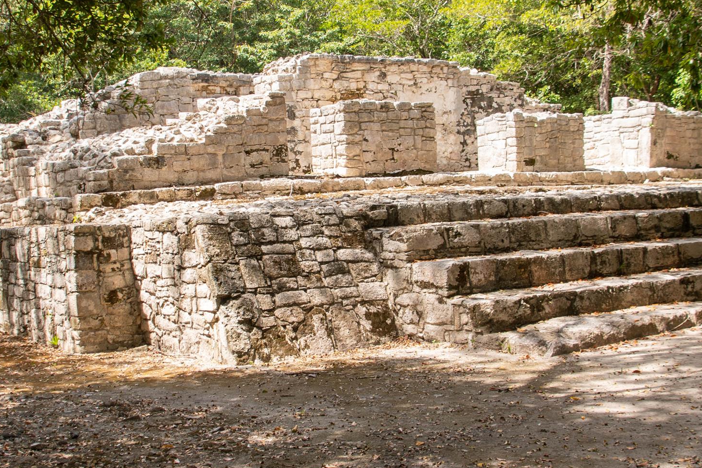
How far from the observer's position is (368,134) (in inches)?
474

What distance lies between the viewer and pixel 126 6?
5625 mm

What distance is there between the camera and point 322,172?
488 inches

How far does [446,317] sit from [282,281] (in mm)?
1471

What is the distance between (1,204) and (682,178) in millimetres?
12146

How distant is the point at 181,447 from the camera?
14.1 feet

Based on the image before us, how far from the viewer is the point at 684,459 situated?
3.89m

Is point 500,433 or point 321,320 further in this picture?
point 321,320

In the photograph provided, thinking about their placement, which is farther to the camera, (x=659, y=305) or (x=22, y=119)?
(x=22, y=119)

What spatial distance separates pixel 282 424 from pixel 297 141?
12150 millimetres

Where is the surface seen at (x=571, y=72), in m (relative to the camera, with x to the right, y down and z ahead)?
(7.07, -5.19, 25.34)

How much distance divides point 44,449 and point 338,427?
1591 millimetres

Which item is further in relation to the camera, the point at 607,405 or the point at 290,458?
the point at 607,405

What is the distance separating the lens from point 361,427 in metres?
4.59

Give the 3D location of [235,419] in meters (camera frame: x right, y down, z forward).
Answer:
(-0.70, 1.12, 4.84)

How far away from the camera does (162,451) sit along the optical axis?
4.23 meters

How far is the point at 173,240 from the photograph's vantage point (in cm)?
749

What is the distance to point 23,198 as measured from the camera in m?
12.1

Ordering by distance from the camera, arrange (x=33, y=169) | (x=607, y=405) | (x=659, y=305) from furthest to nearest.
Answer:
(x=33, y=169)
(x=659, y=305)
(x=607, y=405)

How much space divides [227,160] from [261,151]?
1.90 feet

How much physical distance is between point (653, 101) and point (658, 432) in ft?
56.3

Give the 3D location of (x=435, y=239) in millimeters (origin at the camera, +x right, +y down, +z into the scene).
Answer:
(794, 43, 7468)

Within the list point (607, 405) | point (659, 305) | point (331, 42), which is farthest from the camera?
point (331, 42)
